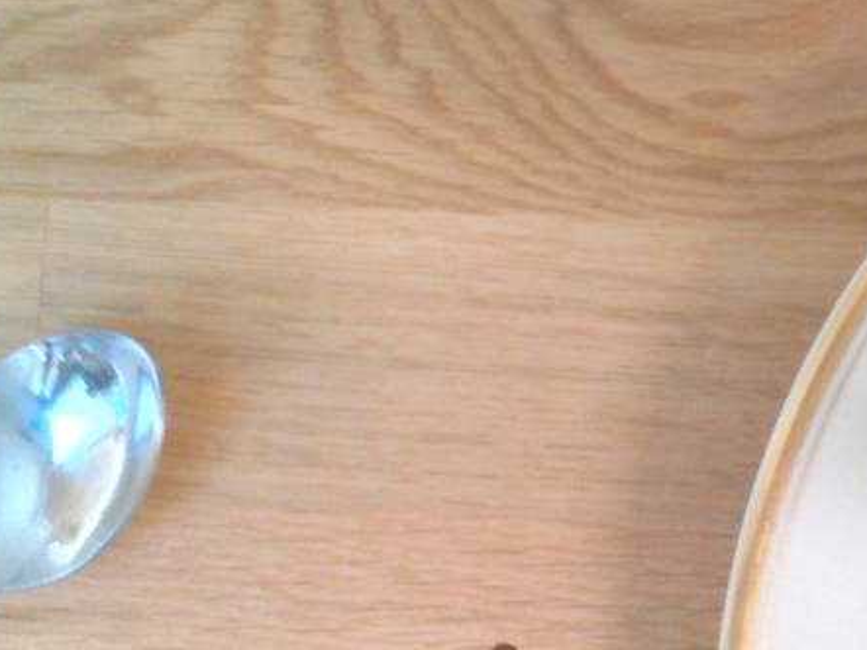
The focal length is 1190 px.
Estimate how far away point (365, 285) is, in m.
0.197
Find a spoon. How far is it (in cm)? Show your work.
Location: (57, 454)
Opposite edges: (69, 334), (69, 574)
Apparent span = 574 - 334 = 240 px
True span ≈ 3.7 cm
Depth = focal length × true span / apparent span = 1190 × 3.7 / 240 = 18.3 cm
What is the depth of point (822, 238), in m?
0.196
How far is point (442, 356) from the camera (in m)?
0.196
